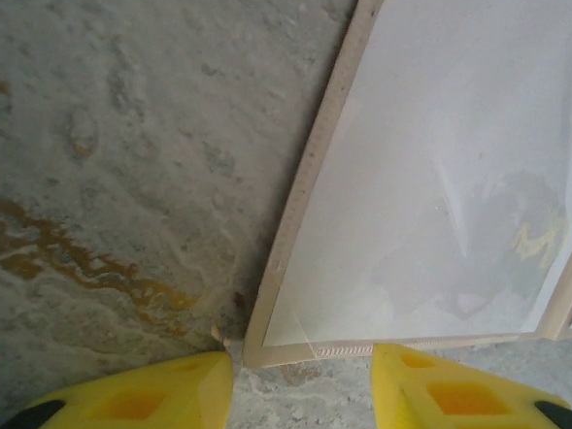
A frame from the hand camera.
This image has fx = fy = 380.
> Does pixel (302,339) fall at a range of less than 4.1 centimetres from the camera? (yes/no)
No
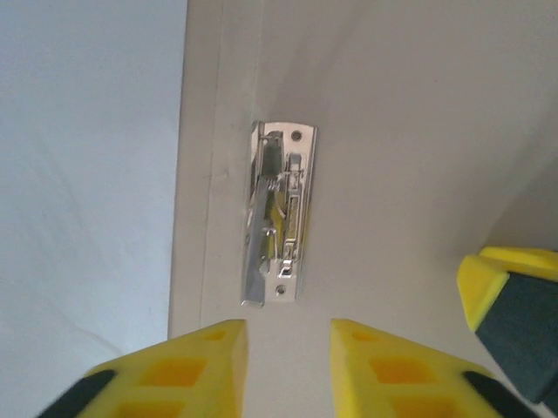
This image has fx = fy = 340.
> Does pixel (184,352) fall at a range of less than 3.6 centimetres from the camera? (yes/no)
No
